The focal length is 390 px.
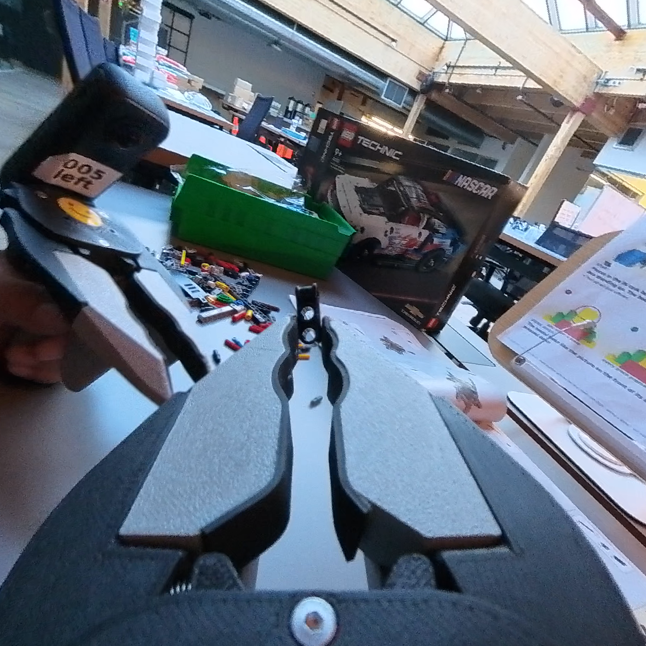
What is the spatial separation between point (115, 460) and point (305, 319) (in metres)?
0.08

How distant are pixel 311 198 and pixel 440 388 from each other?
1.897ft

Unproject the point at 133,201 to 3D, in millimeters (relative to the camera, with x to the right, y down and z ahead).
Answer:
(-340, -215, 701)

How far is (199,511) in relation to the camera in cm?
6.4

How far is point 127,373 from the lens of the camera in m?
0.19

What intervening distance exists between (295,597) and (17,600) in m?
0.04

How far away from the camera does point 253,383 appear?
0.10 metres

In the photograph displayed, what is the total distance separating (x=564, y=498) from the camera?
15.11 inches

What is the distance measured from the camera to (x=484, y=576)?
0.185ft

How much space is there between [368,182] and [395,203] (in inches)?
3.16

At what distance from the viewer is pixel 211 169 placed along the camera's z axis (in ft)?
2.48

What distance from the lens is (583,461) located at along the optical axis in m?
0.48

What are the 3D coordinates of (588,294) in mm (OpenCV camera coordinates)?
(333, -34, 503)

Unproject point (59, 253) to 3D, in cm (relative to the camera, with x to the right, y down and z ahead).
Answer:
(-13.9, -3.6, 20.3)

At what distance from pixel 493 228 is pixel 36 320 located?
0.61 meters

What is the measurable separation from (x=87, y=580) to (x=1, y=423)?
0.24 meters

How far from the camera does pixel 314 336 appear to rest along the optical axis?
5.48 inches

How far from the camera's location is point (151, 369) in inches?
7.46
